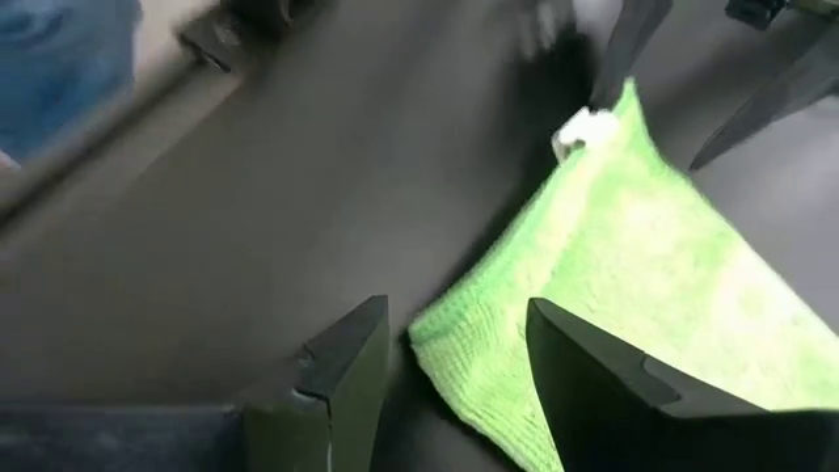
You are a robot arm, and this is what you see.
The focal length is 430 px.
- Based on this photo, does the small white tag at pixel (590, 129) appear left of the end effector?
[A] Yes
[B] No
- B
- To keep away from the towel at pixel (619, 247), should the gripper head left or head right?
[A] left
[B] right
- A
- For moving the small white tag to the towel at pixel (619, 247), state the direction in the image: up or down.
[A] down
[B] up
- A
